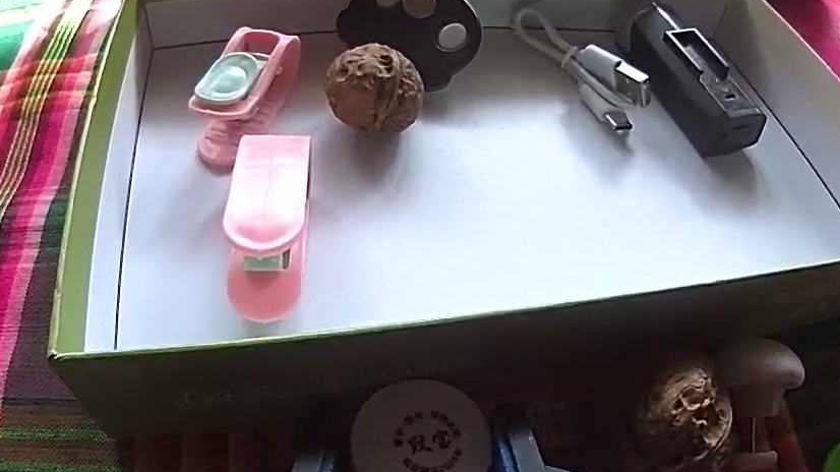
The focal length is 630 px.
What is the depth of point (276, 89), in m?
0.18
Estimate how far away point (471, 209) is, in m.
0.17
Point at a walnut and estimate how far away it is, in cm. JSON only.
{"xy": [372, 86], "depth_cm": 16.3}
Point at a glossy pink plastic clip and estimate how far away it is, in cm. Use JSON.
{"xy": [264, 220], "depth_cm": 12.7}
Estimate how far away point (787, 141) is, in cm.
20.9
